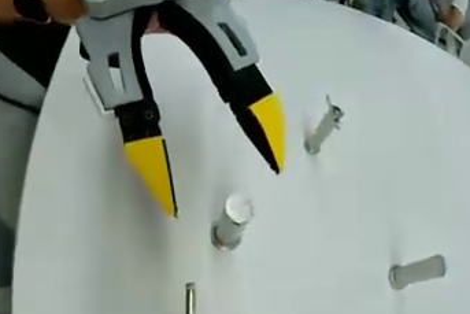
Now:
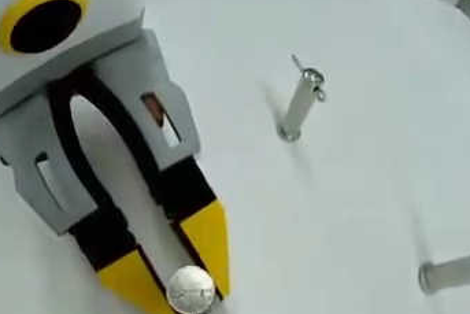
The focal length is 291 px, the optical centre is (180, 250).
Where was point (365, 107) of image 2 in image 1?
[374, 144]
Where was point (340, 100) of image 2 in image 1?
[357, 132]
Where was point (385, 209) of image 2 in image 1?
[371, 218]
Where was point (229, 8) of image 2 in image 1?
[289, 45]
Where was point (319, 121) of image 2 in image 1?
[336, 143]
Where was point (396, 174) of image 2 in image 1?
[386, 197]
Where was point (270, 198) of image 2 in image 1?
[289, 187]
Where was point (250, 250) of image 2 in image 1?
[268, 217]
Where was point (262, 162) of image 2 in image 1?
[288, 163]
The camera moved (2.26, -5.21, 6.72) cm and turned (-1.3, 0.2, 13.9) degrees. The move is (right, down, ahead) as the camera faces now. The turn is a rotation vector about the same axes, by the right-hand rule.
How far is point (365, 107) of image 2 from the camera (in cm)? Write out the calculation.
Match in image 1: (374, 144)
Lens distortion: too large to triangulate
Estimated depth ~ 19.9 cm
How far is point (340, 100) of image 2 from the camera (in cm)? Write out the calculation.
Match in image 1: (357, 132)
Lens distortion: too large to triangulate
Estimated depth ~ 20.1 cm
